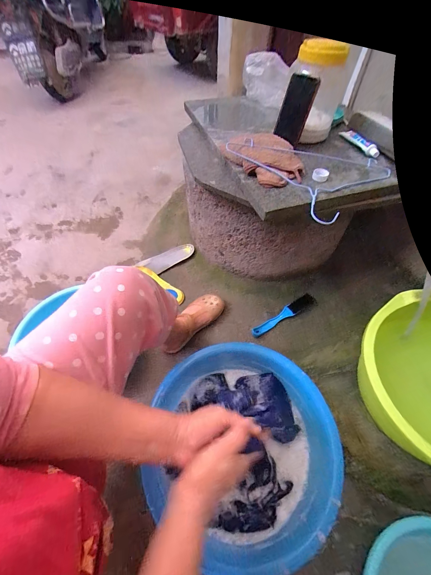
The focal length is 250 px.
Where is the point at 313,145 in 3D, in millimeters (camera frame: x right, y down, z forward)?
(279, -405, 700)

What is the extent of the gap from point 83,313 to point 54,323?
0.038m

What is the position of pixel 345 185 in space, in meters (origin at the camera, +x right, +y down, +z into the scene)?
(0.293, -0.232, 0.555)

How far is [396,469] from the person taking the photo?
0.587m

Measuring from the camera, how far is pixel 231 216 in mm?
691

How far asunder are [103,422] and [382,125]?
886mm

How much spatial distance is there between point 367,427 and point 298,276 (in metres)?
0.449

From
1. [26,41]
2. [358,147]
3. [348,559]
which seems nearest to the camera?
[348,559]

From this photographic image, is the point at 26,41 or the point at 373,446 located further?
the point at 26,41

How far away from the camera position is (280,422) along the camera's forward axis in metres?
0.554

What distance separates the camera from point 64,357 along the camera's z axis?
1.017ft

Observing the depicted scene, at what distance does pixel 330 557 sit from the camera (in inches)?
20.70

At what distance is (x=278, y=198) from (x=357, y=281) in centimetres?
43.0

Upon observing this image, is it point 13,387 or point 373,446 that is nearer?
point 13,387

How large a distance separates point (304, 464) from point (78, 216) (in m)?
1.264

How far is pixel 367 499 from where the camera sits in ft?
1.879

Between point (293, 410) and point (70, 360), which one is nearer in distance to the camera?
point (70, 360)

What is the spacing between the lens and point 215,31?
1971 mm

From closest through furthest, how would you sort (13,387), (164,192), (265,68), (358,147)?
(13,387) < (358,147) < (265,68) < (164,192)

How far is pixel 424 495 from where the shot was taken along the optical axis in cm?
56.5

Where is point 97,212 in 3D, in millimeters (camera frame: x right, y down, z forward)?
(-558, -355, 1156)

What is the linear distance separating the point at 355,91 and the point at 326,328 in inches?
32.33

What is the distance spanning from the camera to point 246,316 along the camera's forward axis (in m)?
0.807
